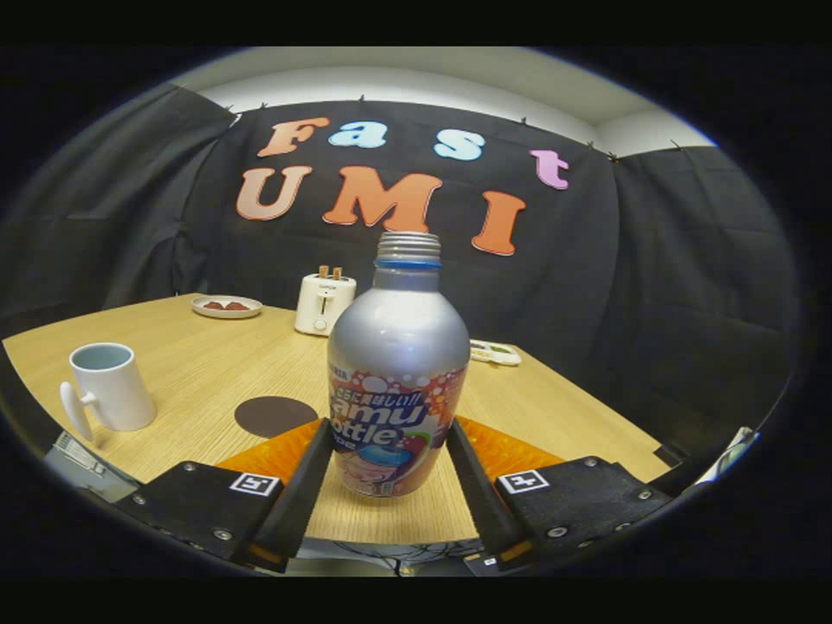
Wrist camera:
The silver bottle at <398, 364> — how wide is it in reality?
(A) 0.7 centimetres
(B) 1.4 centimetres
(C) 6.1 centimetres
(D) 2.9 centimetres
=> C
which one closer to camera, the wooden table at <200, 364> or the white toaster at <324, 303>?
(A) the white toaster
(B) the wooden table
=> B
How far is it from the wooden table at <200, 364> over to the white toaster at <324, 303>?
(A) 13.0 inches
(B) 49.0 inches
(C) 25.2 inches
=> A
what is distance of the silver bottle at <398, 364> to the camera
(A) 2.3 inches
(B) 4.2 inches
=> B
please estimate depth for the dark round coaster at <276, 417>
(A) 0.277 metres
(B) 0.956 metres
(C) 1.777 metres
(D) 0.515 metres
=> A
